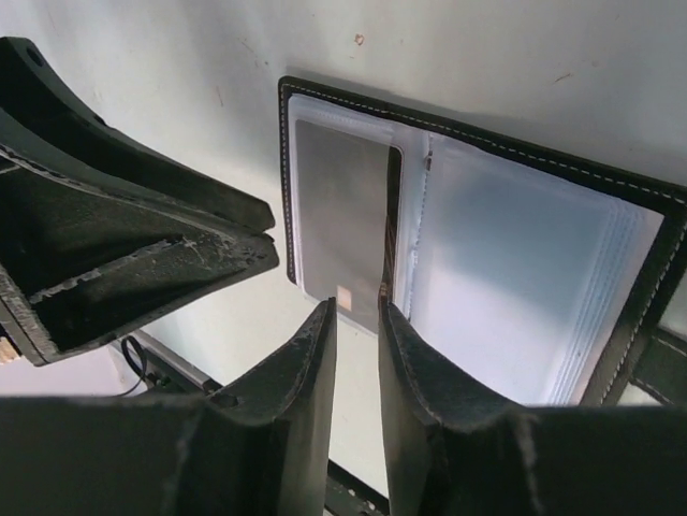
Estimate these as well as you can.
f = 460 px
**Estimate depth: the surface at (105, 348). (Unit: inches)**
29.5

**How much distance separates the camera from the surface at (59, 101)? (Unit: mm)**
179

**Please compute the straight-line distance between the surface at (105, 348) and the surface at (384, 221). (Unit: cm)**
70.4

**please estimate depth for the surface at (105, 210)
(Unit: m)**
0.154

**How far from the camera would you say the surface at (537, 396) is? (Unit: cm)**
16.4

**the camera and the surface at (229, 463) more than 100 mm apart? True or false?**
False

